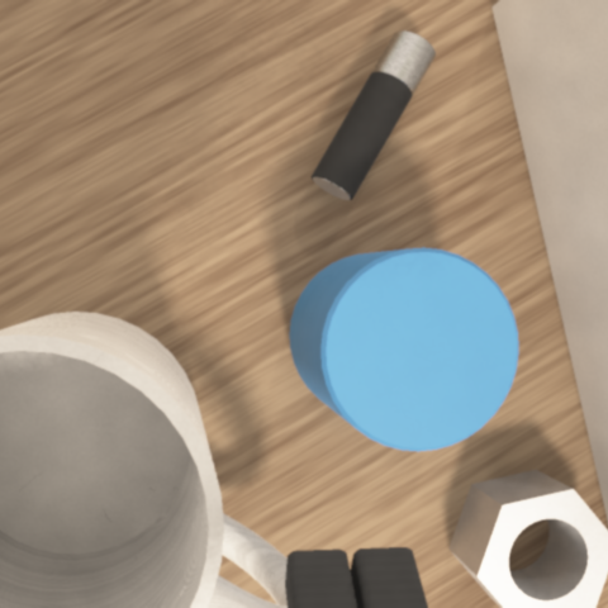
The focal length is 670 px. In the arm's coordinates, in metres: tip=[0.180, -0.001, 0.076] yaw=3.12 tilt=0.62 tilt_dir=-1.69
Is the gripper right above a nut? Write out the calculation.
Nut: at (564, 554)
Going straight down, the gripper lands at: (261, 429)
Error right in the image ≈ 0.094 m
Error up in the image ≈ -0.042 m
Image right, in the arm's axes = (cos(yaw), sin(yaw)) = (cos(3.12), sin(3.12)) = (-1.000, 0.022)
Image up, in the arm's axes = (-sin(yaw), cos(yaw)) = (-0.022, -1.000)
Move = error right * image right + error up * image up = 0.094 * (-1.000, 0.022) + (-0.042) * (-0.022, -1.000) = (-0.093, 0.044) m
New position = tip + move = (0.180, -0.001) + (-0.093, 0.044) = (0.087, 0.043) m
Length of the move = sqrt((-0.093)^2 + 0.044^2) = 0.103 m
Lined up (within 0.02 m)? 0.103 >= 0.02, so no
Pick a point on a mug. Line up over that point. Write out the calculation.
Mug: at (36, 481)
Going straight down, the gripper lands at: (261, 429)
Error right in the image ≈ -0.068 m
Error up in the image ≈ -0.012 m
Image right, in the arm's axes = (cos(yaw), sin(yaw)) = (cos(3.12), sin(3.12)) = (-1.000, 0.022)
Image up, in the arm's axes = (-sin(yaw), cos(yaw)) = (-0.022, -1.000)
Move = error right * image right + error up * image up = -0.068 * (-1.000, 0.022) + (-0.012) * (-0.022, -1.000) = (0.068, 0.011) m
New position = tip + move = (0.180, -0.001) + (0.068, 0.011) = (0.248, 0.010) m
Length of the move = sqrt(0.068^2 + 0.011^2) = 0.069 m
Lined up before moving (within 0.02 m)? 0.069 >= 0.02, so no
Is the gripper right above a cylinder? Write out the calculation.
Cylinder: at (407, 345)
Going straight down, the gripper lands at: (261, 429)
Error right in the image ≈ 0.031 m
Error up in the image ≈ 0.030 m
Image right, in the arm's axes = (cos(yaw), sin(yaw)) = (cos(3.12), sin(3.12)) = (-1.000, 0.022)
Image up, in the arm's axes = (-sin(yaw), cos(yaw)) = (-0.022, -1.000)
Move = error right * image right + error up * image up = 0.031 * (-1.000, 0.022) + 0.030 * (-0.022, -1.000) = (-0.032, -0.029) m
New position = tip + move = (0.180, -0.001) + (-0.032, -0.029) = (0.148, -0.030) m
Length of the move = sqrt((-0.032)^2 + (-0.029)^2) = 0.043 m
Lined up (within 0.02 m)? 0.043 >= 0.02, so no
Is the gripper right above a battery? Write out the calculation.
Battery: at (374, 114)
Going straight down, the gripper lands at: (261, 429)
Error right in the image ≈ 0.033 m
Error up in the image ≈ 0.094 m
Image right, in the arm's axes = (cos(yaw), sin(yaw)) = (cos(3.12), sin(3.12)) = (-1.000, 0.022)
Image up, in the arm's axes = (-sin(yaw), cos(yaw)) = (-0.022, -1.000)
Move = error right * image right + error up * image up = 0.033 * (-1.000, 0.022) + 0.094 * (-0.022, -1.000) = (-0.035, -0.093) m
New position = tip + move = (0.180, -0.001) + (-0.035, -0.093) = (0.145, -0.094) m
Length of the move = sqrt((-0.035)^2 + (-0.093)^2) = 0.099 m
Lined up (within 0.02 m)? 0.099 >= 0.02, so no
